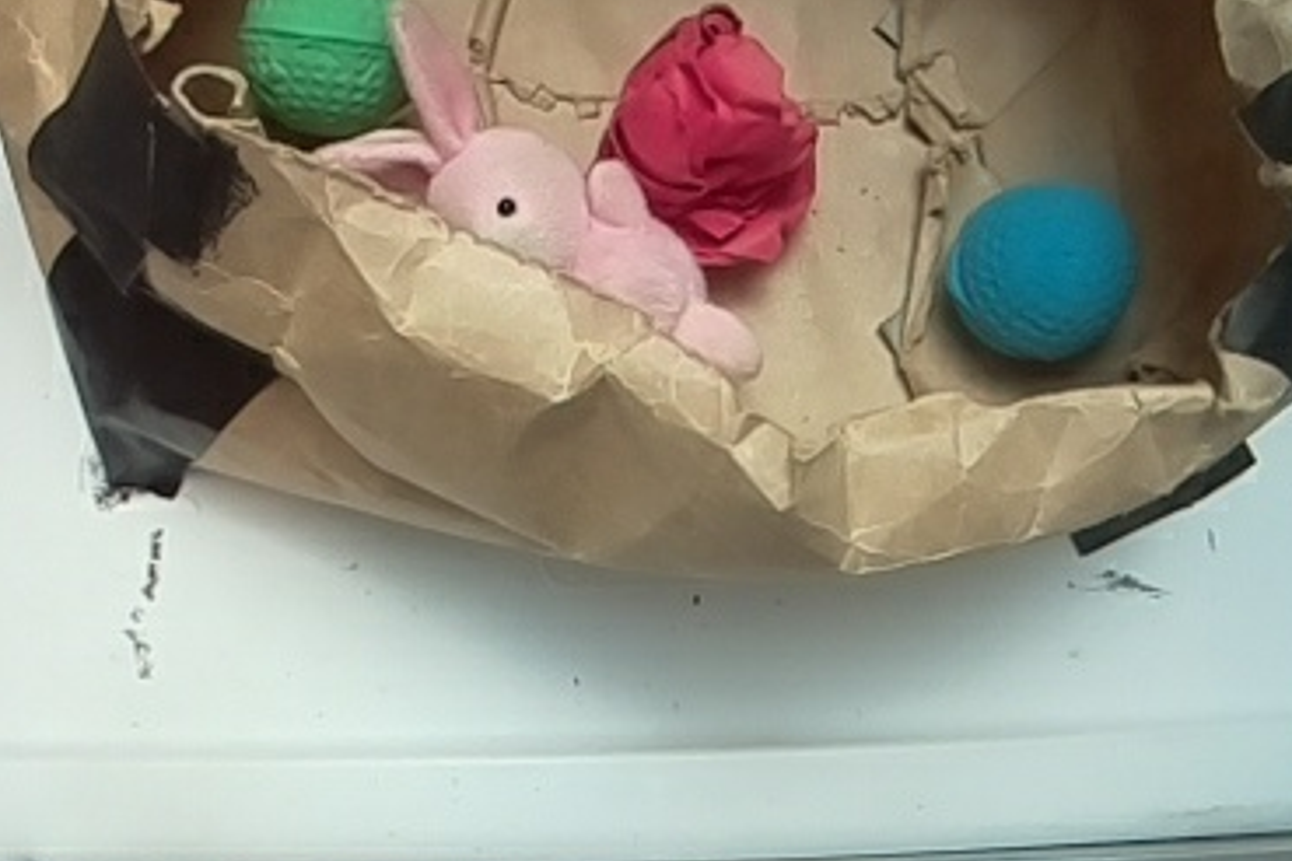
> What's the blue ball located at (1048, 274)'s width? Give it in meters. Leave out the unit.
0.041
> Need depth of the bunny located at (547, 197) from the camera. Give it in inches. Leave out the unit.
9.8
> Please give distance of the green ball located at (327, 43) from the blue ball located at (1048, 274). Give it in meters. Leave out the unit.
0.171
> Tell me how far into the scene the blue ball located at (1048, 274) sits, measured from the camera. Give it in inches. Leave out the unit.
10.0
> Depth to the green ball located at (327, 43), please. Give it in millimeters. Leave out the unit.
260
